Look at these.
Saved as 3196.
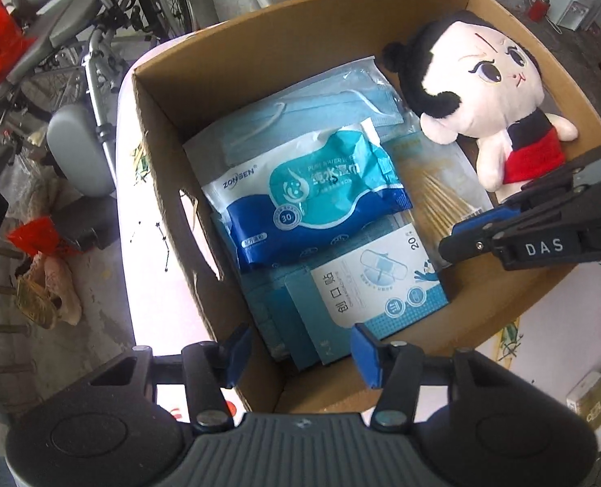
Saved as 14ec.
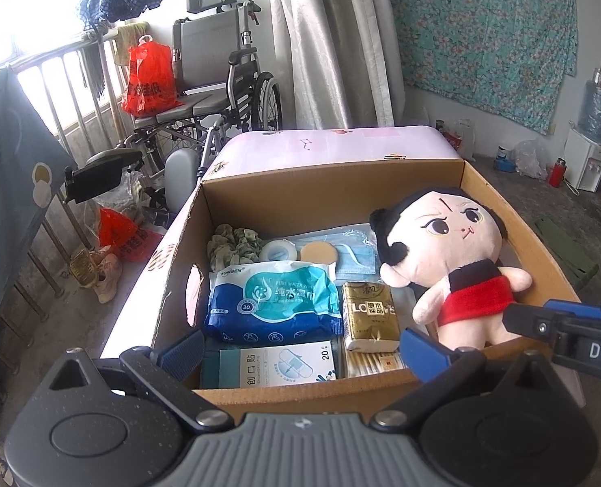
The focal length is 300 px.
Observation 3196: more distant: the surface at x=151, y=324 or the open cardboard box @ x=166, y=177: the surface at x=151, y=324
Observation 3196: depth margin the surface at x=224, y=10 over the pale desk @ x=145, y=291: 53 cm
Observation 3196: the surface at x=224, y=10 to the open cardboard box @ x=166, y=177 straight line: 100 cm
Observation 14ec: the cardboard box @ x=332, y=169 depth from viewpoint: 39 cm
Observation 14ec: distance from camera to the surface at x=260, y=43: 151 cm
